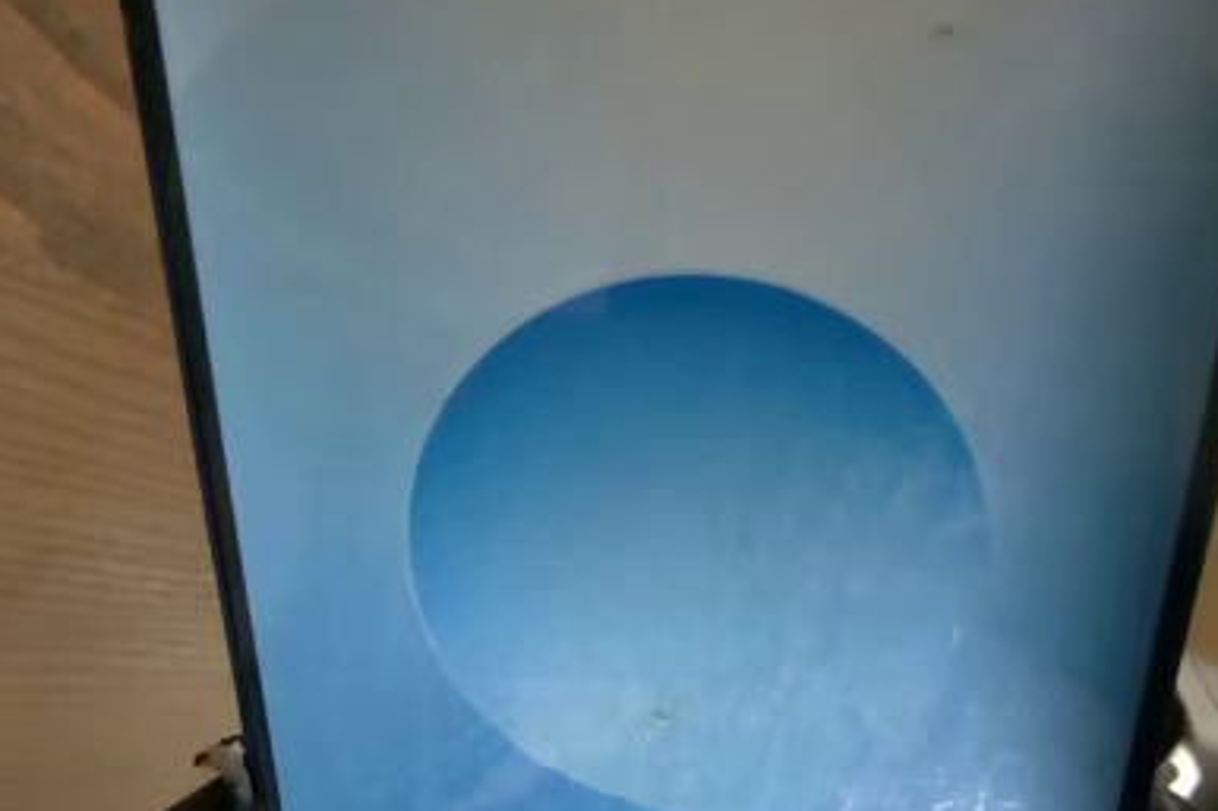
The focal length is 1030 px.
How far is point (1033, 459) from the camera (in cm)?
7.5
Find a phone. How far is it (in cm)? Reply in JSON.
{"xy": [717, 222], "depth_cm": 7.0}
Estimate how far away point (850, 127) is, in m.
0.068
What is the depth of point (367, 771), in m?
0.086
